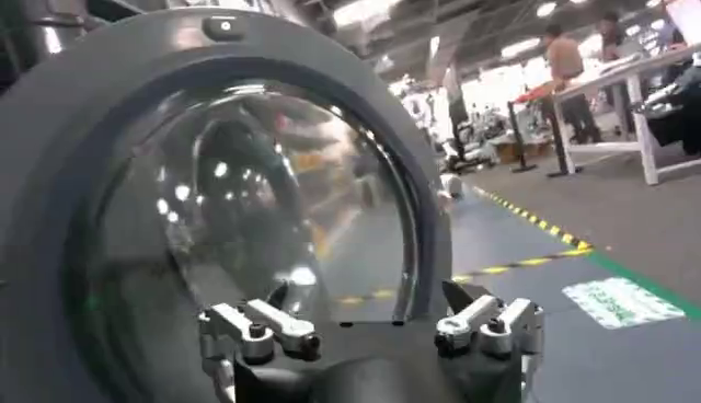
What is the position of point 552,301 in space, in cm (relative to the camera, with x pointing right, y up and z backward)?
(71.4, -34.8, -125.2)

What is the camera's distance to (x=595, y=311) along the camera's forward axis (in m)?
1.117

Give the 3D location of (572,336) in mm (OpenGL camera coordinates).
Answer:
(638, -384, -1020)

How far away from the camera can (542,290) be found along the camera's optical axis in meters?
1.361

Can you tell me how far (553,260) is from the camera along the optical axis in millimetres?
1639

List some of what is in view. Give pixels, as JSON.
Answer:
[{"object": "round door", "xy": [67, 220]}]

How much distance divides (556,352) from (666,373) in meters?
0.229

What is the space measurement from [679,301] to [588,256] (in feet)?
1.716

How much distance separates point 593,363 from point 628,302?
35.8 cm

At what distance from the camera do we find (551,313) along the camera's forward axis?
1.173m

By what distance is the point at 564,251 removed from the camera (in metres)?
1.709

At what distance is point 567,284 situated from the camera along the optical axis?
4.457 feet

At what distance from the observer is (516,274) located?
62.96 inches

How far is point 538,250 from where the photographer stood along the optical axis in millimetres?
1837
